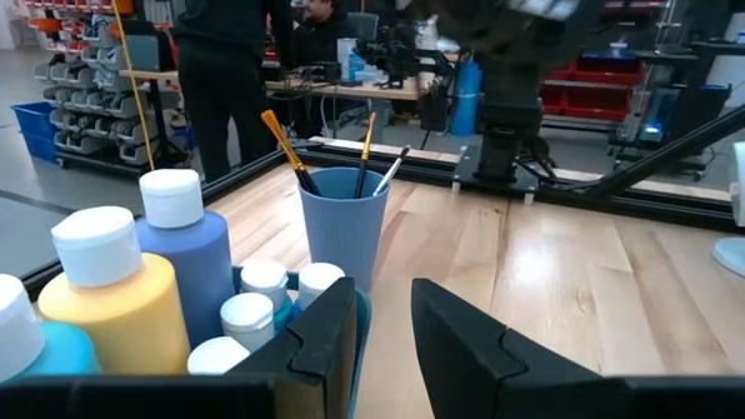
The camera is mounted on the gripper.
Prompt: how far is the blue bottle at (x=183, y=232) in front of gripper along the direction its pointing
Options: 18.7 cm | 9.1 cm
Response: 9.1 cm

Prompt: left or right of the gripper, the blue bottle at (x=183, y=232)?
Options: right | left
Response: left

